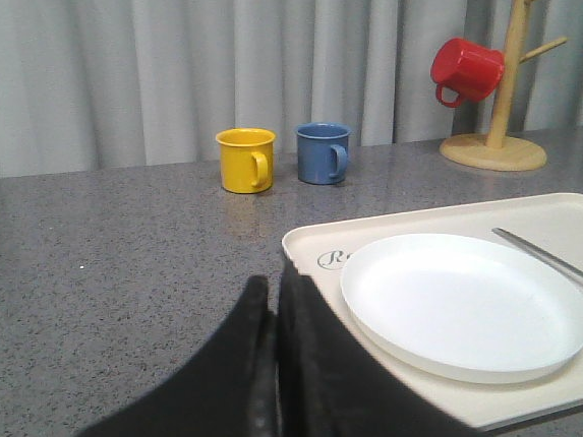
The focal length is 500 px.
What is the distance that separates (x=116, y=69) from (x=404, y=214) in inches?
17.59

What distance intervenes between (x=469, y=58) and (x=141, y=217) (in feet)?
1.56

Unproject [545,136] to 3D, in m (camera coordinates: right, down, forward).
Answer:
(0.442, -0.143, 0.878)

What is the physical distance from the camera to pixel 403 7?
0.78 m

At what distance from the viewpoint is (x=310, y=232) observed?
1.718ft

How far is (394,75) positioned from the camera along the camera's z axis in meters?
0.80

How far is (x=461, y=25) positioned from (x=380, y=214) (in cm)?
40.1

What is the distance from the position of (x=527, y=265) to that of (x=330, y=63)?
444 mm

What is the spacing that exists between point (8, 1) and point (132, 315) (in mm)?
458

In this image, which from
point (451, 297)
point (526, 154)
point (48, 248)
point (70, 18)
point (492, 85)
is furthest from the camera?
point (526, 154)

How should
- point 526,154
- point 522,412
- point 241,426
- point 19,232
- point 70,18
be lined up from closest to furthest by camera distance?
point 241,426
point 522,412
point 19,232
point 70,18
point 526,154

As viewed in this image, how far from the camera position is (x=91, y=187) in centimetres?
66.8

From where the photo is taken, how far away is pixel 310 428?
0.07 meters

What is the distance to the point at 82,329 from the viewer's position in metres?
0.39

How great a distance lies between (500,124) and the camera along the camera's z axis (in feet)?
2.49

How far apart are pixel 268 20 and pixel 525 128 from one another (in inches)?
20.29

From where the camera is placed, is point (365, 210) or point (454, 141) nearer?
point (365, 210)

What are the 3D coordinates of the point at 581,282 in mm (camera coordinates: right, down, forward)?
(253, 55, 447)

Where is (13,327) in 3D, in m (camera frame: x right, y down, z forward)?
(-0.217, 0.085, 0.392)

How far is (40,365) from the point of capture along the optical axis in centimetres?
35.5

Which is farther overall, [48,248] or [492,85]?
[492,85]

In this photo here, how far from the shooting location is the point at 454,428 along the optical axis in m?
0.06
